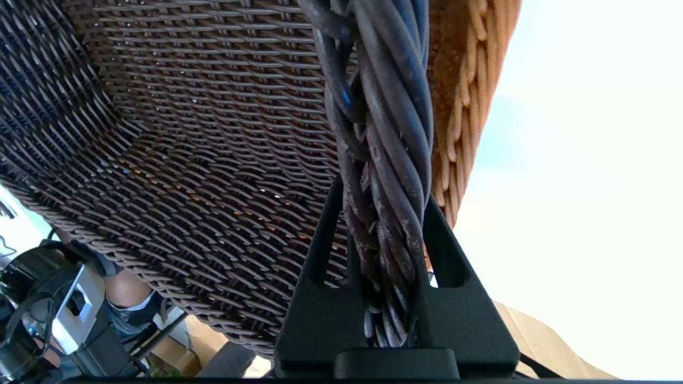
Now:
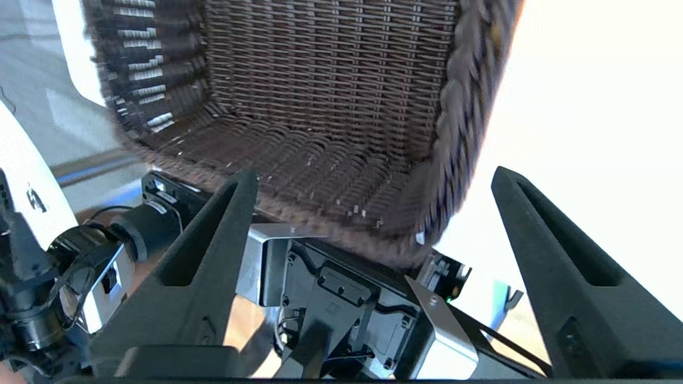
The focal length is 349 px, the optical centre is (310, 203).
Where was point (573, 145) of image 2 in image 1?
[579, 142]
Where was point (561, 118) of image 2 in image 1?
[568, 112]
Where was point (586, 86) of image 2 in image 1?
[598, 75]
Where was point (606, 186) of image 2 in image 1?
[613, 185]
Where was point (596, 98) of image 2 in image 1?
[610, 89]
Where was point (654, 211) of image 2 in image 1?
[665, 210]
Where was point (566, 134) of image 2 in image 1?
[573, 130]
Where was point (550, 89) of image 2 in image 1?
[557, 79]
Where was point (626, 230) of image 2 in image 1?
[632, 230]
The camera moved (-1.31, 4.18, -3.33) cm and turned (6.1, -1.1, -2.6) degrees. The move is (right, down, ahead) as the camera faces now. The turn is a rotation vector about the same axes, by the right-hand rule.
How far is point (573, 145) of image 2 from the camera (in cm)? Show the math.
In image 1: (579, 142)
Lens distortion: too large to triangulate
Estimated depth ≈ 30.2 cm
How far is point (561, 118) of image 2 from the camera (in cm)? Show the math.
In image 1: (568, 112)
Lens distortion: too large to triangulate
Estimated depth ≈ 29.7 cm
